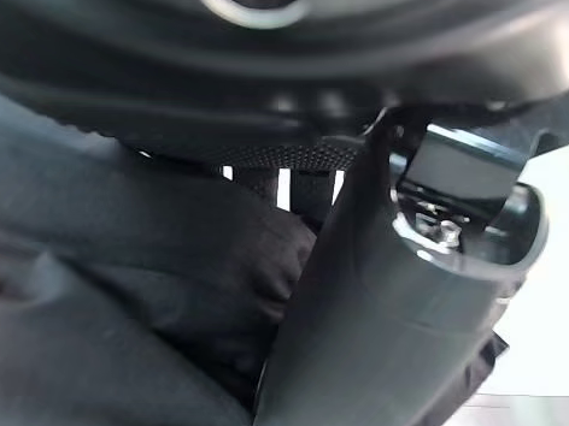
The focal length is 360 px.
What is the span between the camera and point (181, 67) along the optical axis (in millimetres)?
63

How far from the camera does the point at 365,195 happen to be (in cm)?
7.8

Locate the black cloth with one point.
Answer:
(75, 295)

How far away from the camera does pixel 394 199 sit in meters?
0.071

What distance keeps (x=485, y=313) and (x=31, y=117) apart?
150 mm

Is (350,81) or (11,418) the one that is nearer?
(350,81)

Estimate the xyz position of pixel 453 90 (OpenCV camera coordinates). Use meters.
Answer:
(0.029, -0.021, 0.063)

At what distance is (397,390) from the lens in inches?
3.35

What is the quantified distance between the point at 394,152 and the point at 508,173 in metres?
0.023

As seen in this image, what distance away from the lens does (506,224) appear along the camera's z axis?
0.271 feet

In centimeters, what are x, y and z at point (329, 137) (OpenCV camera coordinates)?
(1.2, -1.9, 9.3)

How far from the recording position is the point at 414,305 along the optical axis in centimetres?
7.5

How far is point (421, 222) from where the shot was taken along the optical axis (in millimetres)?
78

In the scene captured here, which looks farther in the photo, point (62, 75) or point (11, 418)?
point (11, 418)

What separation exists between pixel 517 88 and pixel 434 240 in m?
0.031

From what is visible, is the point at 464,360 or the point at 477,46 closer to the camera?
the point at 477,46

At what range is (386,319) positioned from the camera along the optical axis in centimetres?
7.9

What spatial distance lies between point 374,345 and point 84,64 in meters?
0.080
